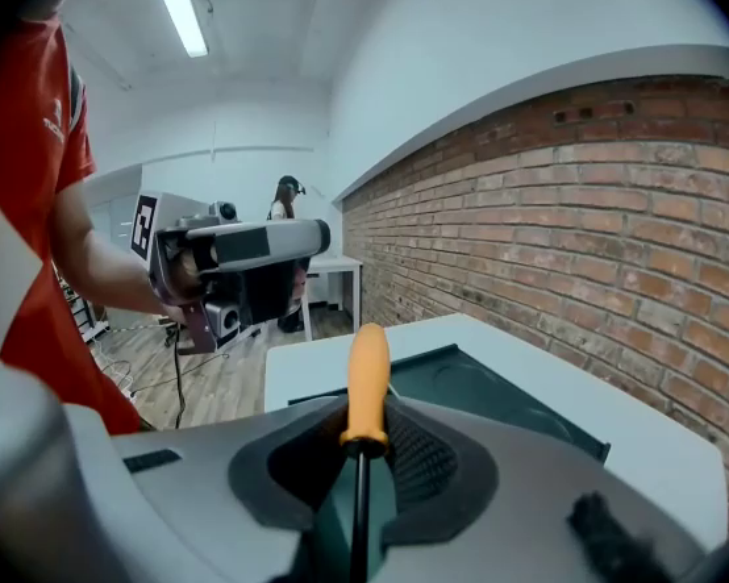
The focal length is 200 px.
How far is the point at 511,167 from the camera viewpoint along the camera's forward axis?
49.4 cm

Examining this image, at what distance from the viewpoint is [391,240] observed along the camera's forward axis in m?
1.32

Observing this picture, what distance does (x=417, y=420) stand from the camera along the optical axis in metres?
0.07

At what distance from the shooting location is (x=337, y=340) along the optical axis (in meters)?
0.47

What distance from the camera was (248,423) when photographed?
0.200ft

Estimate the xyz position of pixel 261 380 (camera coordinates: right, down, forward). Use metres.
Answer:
(-0.766, 0.656, 1.293)

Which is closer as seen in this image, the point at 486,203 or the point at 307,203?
the point at 486,203

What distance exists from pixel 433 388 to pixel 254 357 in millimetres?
1762

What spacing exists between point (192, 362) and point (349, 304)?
1.70 meters

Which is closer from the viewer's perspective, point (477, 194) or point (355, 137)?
point (477, 194)

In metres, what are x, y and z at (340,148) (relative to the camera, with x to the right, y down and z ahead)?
(-0.253, -1.493, 1.817)

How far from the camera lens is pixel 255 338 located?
6.090 ft

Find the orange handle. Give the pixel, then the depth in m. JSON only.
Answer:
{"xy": [367, 383], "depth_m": 0.105}

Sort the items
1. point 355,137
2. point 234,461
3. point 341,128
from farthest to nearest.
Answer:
point 341,128
point 355,137
point 234,461

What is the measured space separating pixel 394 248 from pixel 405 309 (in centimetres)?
41.7

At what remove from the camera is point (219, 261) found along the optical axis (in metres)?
0.12

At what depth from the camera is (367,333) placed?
5.17 inches

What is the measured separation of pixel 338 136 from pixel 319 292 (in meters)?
1.93
